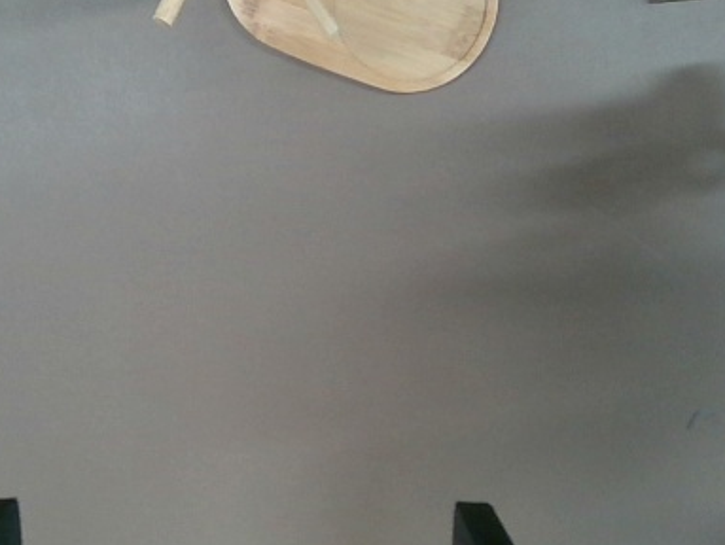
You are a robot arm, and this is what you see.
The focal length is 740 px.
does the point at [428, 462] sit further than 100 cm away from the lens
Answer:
No
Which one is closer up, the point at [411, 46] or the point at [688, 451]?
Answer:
The point at [411, 46]
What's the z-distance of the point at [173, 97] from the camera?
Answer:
Roughly 58.7 cm
